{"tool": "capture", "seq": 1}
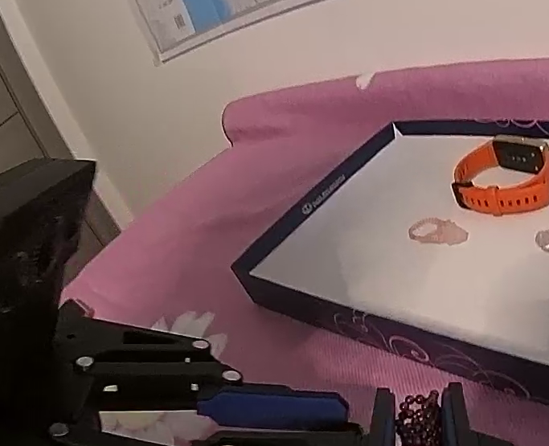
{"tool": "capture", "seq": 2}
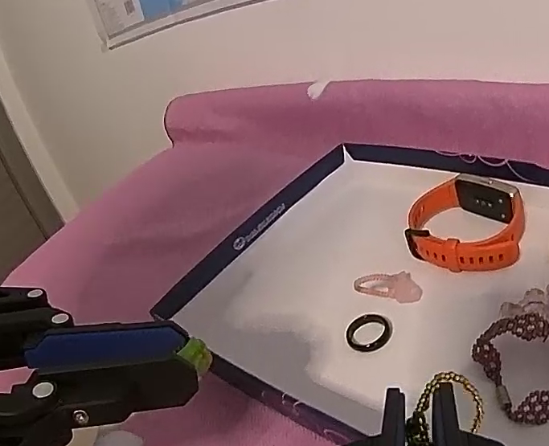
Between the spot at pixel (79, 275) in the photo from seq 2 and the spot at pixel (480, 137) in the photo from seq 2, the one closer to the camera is the spot at pixel (480, 137) in the photo from seq 2.
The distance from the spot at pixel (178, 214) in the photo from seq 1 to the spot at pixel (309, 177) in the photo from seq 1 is 16.5 cm.
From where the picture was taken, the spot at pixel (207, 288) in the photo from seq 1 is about 38.0 cm away.
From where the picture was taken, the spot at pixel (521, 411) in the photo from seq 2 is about 16.2 cm away.
